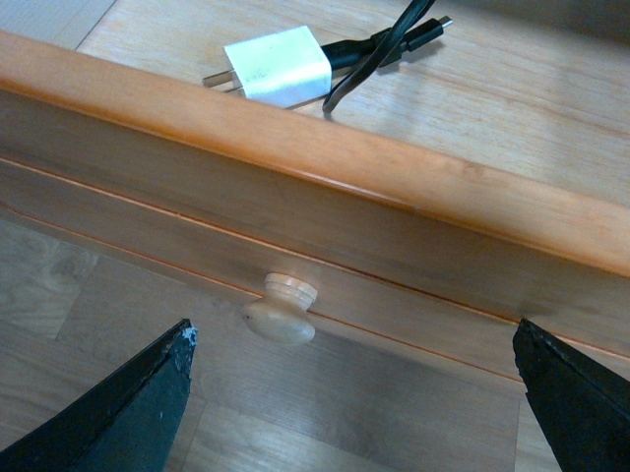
### I need to center on the round knob seen at x=282, y=312. Shift left or right?
left

### Is the charger seen at x=280, y=64 on the gripper's line, within 30mm? Return a boolean.
false

### Depth of the round knob seen at x=282, y=312 from the viewer? Report lengths in mm.
112

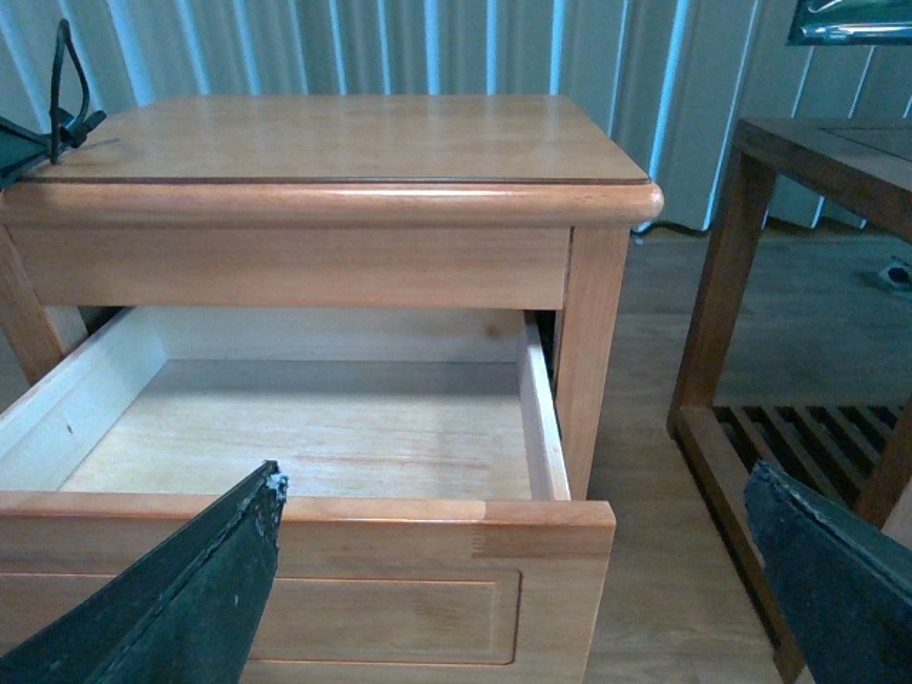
### I need to center on the pulled-out drawer seen at x=356, y=510. Shift left or right?
left

### Depth of the pulled-out drawer seen at x=356, y=510 from the viewer? Report lengths in mm.
247

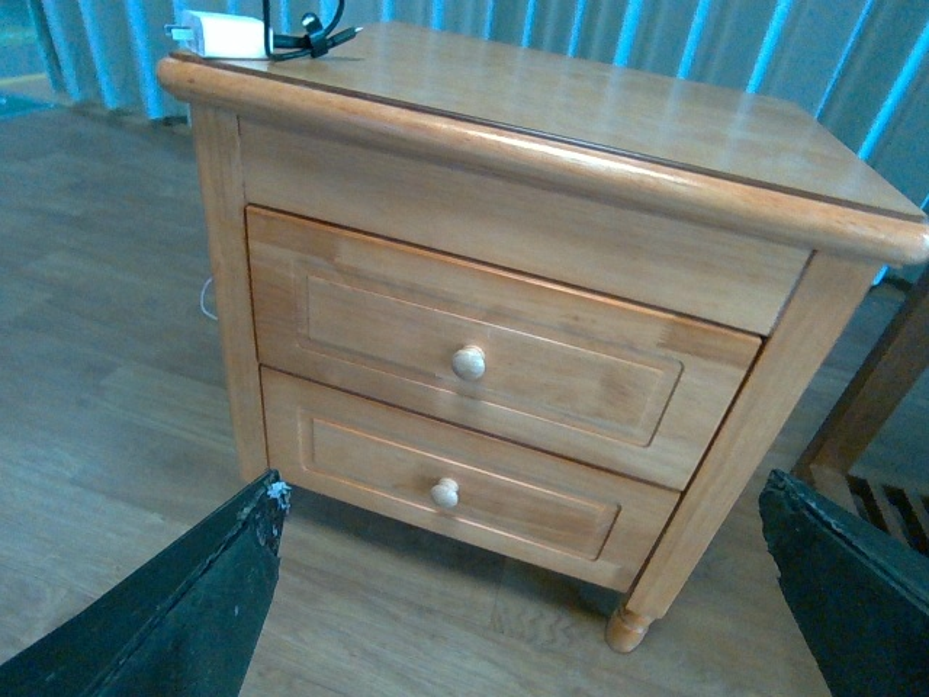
### Depth of the drawer seen at x=479, y=343 from the viewer? Report lengths in mm.
431

